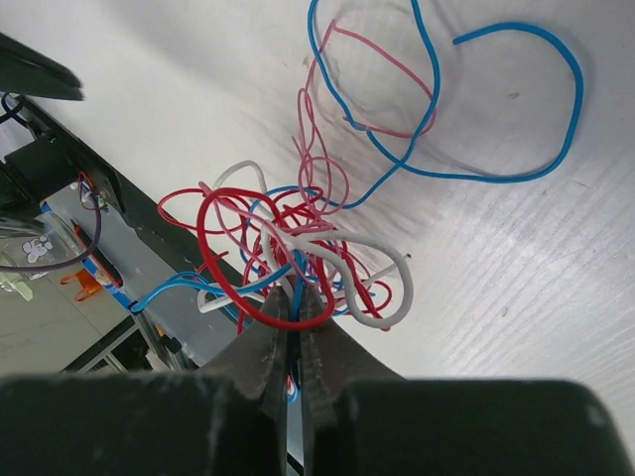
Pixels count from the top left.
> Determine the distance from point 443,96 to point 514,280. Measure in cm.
about 8.4 cm
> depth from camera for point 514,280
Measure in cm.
about 18.3 cm
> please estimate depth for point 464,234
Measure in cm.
about 18.5 cm
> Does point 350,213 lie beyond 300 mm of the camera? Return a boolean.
false
